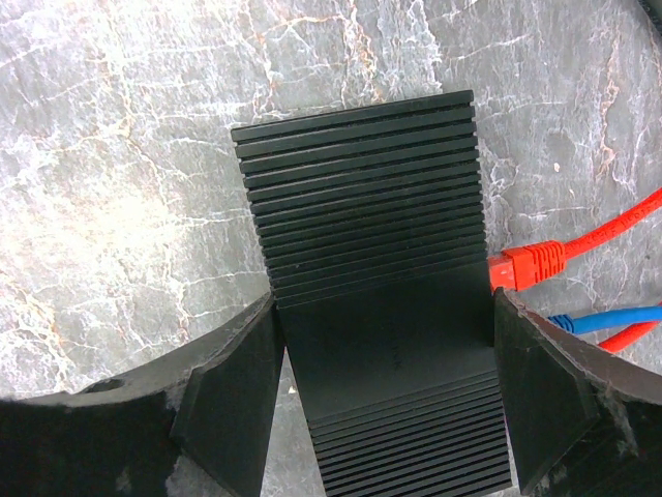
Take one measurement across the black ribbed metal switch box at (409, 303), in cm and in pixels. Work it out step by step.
Actual size: about 6.4 cm
Edges: (282, 324), (489, 290)
Apparent size = sqrt((489 - 282)^2 + (324 - 290)^2) = 210 px
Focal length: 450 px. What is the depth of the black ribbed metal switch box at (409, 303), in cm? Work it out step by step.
Depth = focal length * actual size / apparent size = 450 * 6.4 / 210 = 13.7 cm
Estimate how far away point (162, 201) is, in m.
0.137
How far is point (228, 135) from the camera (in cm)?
13.7
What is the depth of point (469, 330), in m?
0.142
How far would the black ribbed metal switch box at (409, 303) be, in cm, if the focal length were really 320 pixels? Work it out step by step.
Depth = focal length * actual size / apparent size = 320 * 6.4 / 210 = 9.8 cm
